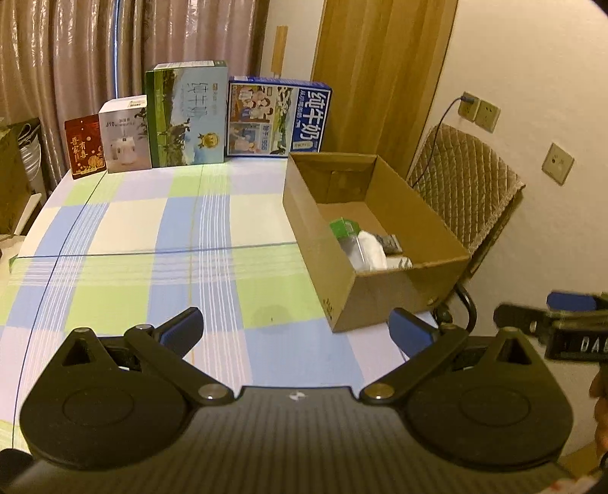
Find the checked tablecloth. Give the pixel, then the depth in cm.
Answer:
(159, 243), 49.9 cm

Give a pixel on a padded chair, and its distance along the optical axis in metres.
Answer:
[463, 186], 0.791 metres

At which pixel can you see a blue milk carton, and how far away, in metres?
[277,117], 0.734 metres

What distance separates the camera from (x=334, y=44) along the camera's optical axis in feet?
2.296

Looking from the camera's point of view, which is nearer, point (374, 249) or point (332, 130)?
point (374, 249)

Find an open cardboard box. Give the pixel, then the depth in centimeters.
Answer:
(414, 292), 39.3 centimeters

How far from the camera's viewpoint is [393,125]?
0.961 m

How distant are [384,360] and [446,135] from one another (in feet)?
2.661

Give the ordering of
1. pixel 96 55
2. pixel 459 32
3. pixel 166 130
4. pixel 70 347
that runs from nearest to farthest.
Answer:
1. pixel 70 347
2. pixel 166 130
3. pixel 459 32
4. pixel 96 55

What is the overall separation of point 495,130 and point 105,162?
117.3cm

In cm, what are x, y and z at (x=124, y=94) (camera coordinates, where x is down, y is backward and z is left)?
(-79.9, -118.1, 94.0)

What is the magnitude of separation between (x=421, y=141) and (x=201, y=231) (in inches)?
36.35

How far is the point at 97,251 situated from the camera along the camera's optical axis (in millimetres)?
451

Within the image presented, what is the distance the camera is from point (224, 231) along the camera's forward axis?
21.69 inches

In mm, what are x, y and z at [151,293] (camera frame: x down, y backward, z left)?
(84, -414, 236)

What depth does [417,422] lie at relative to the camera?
0.047m

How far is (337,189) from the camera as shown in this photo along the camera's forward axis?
644 mm

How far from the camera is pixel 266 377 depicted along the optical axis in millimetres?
343

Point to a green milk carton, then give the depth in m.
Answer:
(186,113), 0.623 m

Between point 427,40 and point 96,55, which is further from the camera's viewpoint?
point 96,55

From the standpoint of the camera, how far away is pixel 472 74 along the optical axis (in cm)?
71.0

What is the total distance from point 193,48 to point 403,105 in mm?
1104

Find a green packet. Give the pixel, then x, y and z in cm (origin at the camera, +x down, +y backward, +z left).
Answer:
(344, 227), at (-2.2, -43.5, -7.3)
